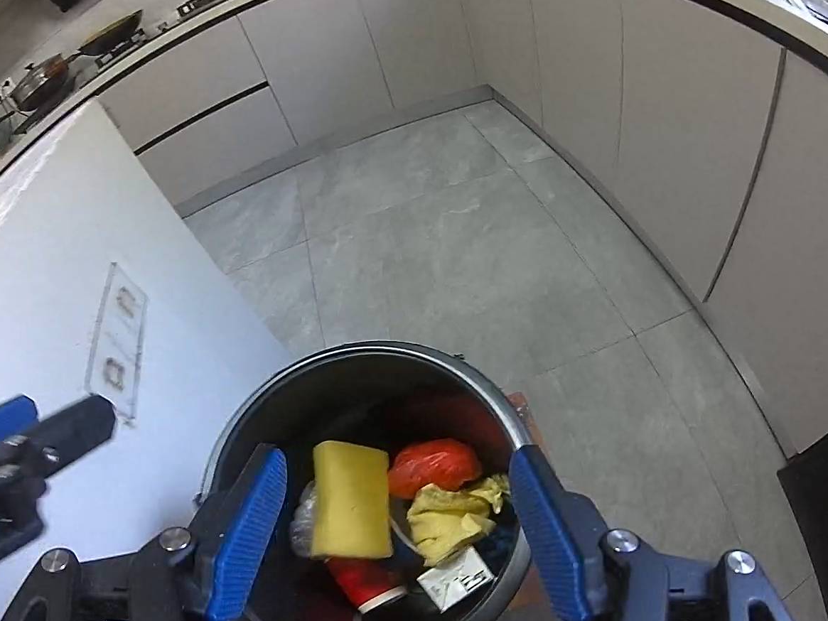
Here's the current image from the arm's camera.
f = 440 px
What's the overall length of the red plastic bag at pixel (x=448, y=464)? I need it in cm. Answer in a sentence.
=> At its longest, the red plastic bag at pixel (x=448, y=464) measures roughly 8.0 centimeters.
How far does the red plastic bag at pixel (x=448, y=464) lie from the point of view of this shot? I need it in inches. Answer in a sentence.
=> The red plastic bag at pixel (x=448, y=464) is at a depth of 14.5 inches.
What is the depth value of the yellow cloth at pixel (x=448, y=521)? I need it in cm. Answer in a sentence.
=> The yellow cloth at pixel (x=448, y=521) has a depth from the camera of 34.9 centimeters.
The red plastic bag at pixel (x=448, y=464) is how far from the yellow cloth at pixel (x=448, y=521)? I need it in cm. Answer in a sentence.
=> Measured in 3D, the distance from the yellow cloth at pixel (x=448, y=521) to the red plastic bag at pixel (x=448, y=464) is 5.1 centimeters.
